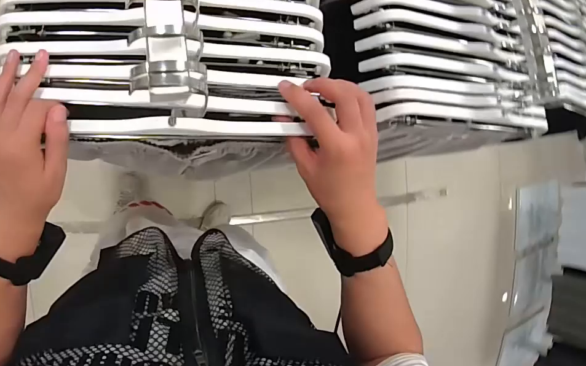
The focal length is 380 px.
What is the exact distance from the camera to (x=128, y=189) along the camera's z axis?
1.318 meters

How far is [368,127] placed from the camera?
345 mm

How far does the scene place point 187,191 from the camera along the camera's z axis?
1.452m

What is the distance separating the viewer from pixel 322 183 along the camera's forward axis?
1.168ft

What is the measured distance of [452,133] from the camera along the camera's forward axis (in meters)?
0.536

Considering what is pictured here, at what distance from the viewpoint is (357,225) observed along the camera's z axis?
1.217 feet

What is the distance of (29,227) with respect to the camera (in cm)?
28.2

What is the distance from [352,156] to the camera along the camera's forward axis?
0.336 meters
